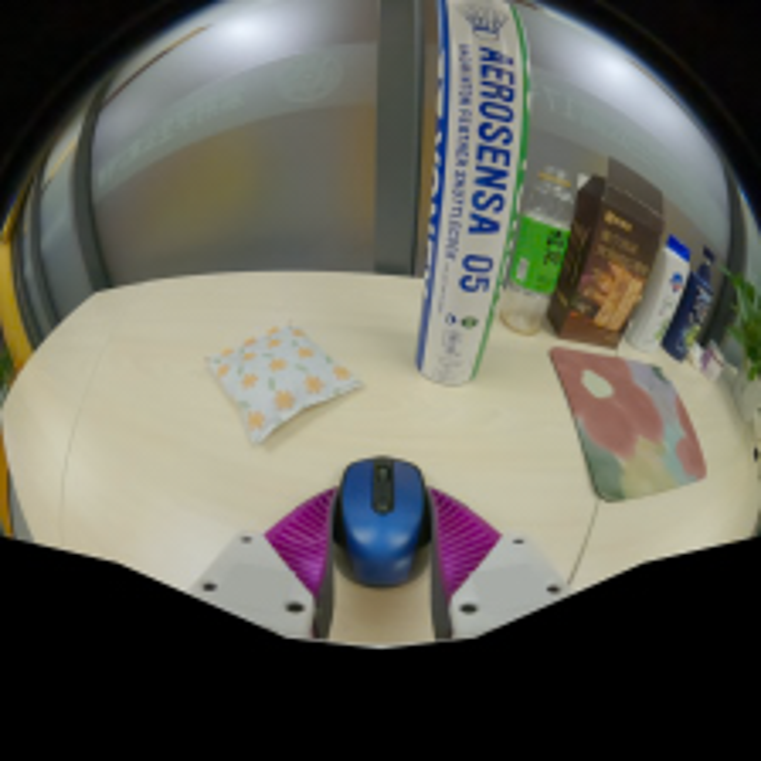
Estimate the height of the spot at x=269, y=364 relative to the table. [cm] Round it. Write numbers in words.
three centimetres
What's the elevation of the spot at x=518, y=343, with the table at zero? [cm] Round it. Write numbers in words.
zero centimetres
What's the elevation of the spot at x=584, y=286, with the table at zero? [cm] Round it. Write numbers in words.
eight centimetres
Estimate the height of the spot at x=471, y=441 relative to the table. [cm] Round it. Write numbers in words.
zero centimetres
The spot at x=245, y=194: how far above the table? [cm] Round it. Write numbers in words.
thirteen centimetres
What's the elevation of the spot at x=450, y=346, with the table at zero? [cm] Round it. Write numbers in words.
five centimetres
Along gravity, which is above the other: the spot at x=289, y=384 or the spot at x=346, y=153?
the spot at x=346, y=153
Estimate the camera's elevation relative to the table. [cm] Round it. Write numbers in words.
twenty centimetres
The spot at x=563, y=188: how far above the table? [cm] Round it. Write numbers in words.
nineteen centimetres
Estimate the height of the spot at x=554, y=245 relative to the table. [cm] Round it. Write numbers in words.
twelve centimetres
